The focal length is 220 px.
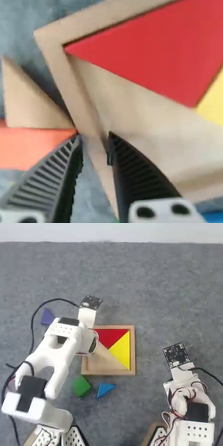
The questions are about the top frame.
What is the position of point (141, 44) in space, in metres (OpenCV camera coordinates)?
(0.013, -0.030, 0.098)

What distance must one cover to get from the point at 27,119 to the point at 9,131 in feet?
0.037

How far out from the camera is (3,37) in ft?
0.344

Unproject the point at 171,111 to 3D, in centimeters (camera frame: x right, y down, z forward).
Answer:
(3.3, 0.0, 12.0)

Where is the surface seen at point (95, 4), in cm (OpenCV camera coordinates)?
(-0.7, -5.0, 10.2)

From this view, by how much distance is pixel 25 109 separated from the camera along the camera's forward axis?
0.106m

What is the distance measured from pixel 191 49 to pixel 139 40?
0.025 meters

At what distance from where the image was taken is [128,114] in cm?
12.0

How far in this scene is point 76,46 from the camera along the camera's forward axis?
0.097m

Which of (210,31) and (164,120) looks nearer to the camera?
(210,31)

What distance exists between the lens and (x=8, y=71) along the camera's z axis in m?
0.099

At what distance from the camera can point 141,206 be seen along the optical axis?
0.240 ft

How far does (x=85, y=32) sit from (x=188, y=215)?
0.081 metres

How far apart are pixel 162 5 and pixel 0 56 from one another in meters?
0.080

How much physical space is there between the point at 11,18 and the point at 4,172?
8.8 centimetres

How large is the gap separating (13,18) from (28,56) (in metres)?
0.018

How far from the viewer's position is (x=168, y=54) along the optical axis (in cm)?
10.1

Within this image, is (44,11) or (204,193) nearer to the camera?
(44,11)

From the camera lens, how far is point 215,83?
10.9 centimetres

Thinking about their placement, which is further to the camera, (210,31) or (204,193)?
(204,193)

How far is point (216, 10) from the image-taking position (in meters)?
0.094
